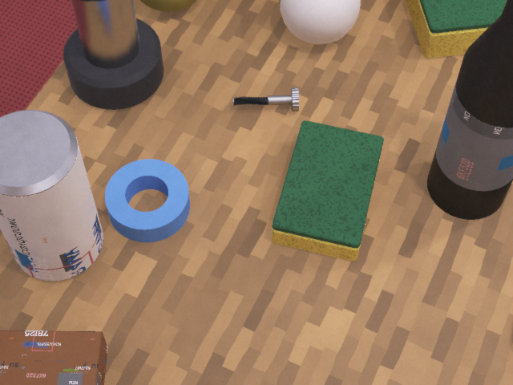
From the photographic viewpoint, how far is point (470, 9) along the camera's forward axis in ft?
2.41

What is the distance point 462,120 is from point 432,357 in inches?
6.40

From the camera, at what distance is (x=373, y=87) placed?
73.7cm

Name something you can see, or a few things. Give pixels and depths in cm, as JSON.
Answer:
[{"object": "bolt", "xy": [272, 99], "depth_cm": 71.3}]

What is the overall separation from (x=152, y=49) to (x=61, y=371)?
27.3 centimetres

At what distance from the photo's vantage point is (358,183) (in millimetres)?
654

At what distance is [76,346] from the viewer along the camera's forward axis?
0.58 metres

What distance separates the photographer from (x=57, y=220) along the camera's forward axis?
57.1 cm

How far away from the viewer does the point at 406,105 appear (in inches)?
28.60

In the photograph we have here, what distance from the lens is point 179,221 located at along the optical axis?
654mm

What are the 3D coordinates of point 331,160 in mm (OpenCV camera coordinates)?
(56, -24, 665)

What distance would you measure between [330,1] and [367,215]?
176 mm

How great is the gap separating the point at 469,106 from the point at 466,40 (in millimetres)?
184

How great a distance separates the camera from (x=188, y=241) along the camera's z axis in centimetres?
65.7

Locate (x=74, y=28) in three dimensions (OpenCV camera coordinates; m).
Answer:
(-0.351, -0.317, 1.719)

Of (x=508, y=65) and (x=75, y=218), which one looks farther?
(x=75, y=218)

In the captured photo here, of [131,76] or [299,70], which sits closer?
[131,76]

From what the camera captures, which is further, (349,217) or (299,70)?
(299,70)
